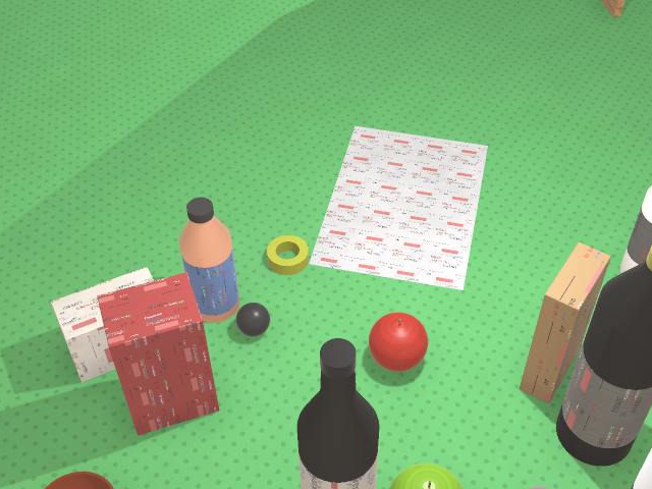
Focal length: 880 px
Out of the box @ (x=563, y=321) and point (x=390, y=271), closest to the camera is the box @ (x=563, y=321).
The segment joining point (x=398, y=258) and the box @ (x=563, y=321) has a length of 0.316 metres.
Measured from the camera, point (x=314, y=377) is 1.067 metres away.
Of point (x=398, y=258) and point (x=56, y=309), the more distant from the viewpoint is point (x=398, y=258).
